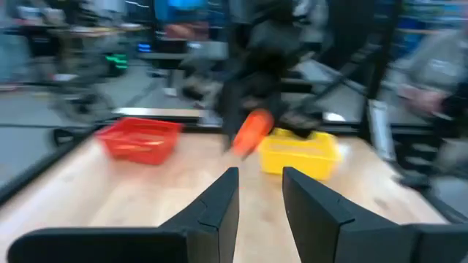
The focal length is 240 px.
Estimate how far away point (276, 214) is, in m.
0.38
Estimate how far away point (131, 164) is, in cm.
50.2
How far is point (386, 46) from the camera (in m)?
0.54
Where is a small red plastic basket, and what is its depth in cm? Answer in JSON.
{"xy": [142, 147], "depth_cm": 48.8}
